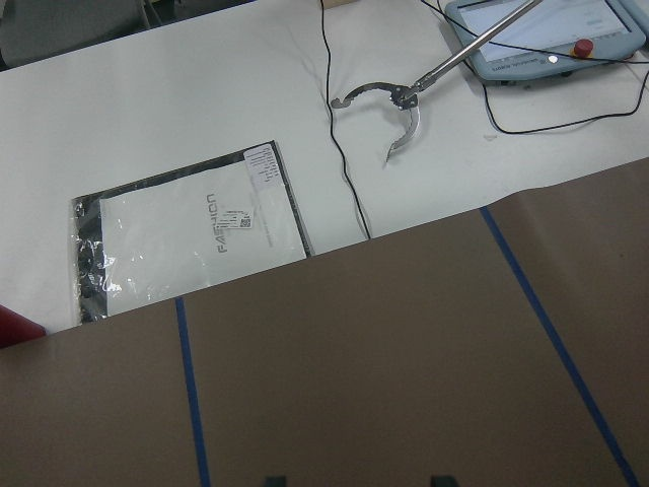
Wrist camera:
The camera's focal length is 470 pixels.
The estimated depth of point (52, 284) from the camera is 73.2 cm.
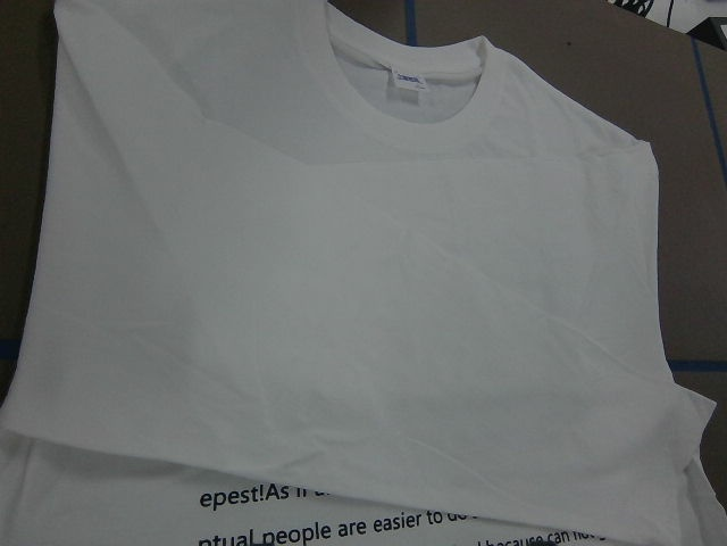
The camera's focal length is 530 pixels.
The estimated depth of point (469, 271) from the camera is 39.7 cm.
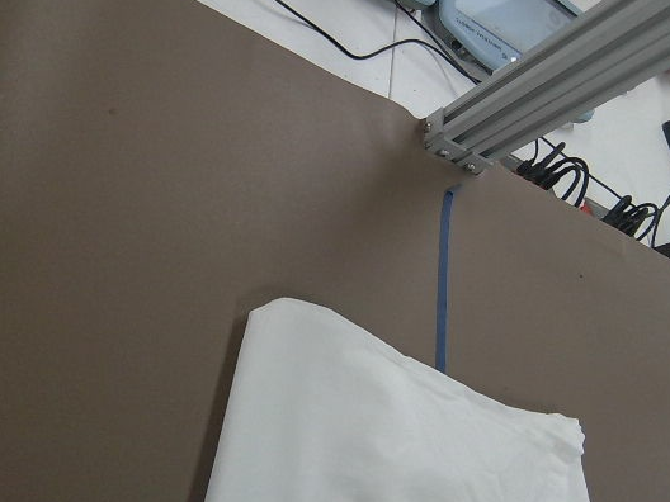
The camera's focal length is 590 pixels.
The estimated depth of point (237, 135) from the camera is 40.9 cm.
